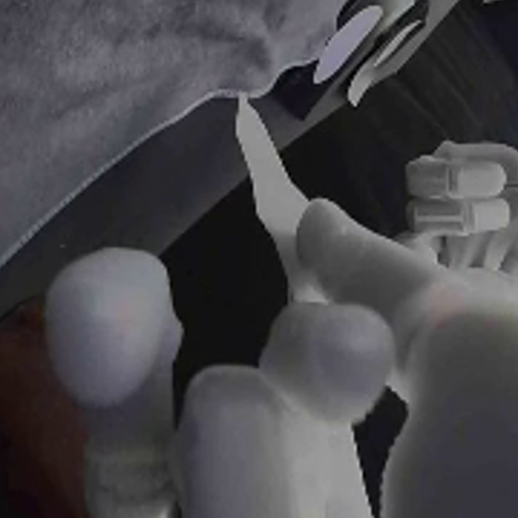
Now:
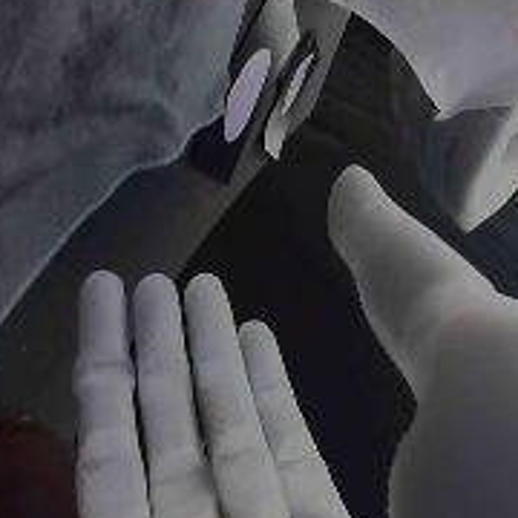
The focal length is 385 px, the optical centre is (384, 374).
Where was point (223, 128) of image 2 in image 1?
[314, 70]
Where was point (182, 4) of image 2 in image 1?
out of view
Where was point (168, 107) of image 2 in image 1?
[268, 43]
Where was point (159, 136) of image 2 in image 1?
[252, 70]
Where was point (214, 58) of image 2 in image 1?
[327, 4]
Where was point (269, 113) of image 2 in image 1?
[361, 64]
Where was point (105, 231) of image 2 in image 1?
[171, 147]
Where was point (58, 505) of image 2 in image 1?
[71, 424]
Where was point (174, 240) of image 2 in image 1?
[236, 161]
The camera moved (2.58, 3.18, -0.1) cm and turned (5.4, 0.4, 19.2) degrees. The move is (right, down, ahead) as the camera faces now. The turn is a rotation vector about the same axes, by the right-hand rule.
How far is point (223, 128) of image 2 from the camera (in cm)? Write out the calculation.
Same point in image 1: (314, 70)
Lens distortion: too large to triangulate
Estimated depth: about 32.5 cm
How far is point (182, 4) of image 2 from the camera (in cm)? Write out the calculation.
Same point in image 1: out of view, so can't triangulate
Estimated depth: about 17.0 cm
